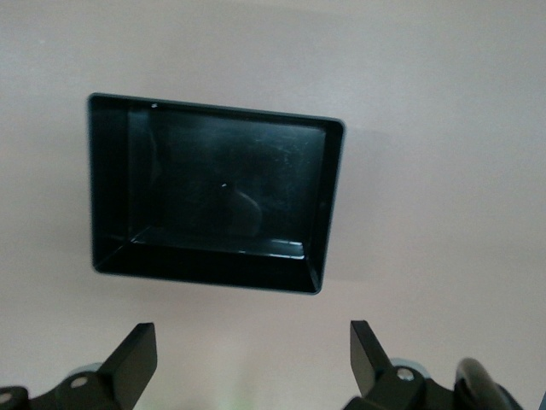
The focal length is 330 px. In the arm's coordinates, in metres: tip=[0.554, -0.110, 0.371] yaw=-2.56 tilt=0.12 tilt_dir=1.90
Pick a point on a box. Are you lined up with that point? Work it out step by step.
Box: at (209, 194)
Going straight down, the gripper lands at: (273, 189)
Error right in the image ≈ -0.101 m
Error up in the image ≈ -0.005 m
Image right, in the arm's axes = (cos(yaw), sin(yaw)) = (cos(-2.56), sin(-2.56)) = (-0.836, -0.549)
Image up, in the arm's axes = (-sin(yaw), cos(yaw)) = (0.549, -0.836)
Move = error right * image right + error up * image up = -0.101 * (-0.836, -0.549) + (-0.005) * (0.549, -0.836) = (0.082, 0.060) m
Target = tip + move = (0.554, -0.110) + (0.082, 0.060) = (0.636, -0.050) m
Distance to move = sqrt(0.082^2 + 0.060^2) = 0.102 m
Lined up (within 0.02 m)? 0.102 >= 0.02, so no
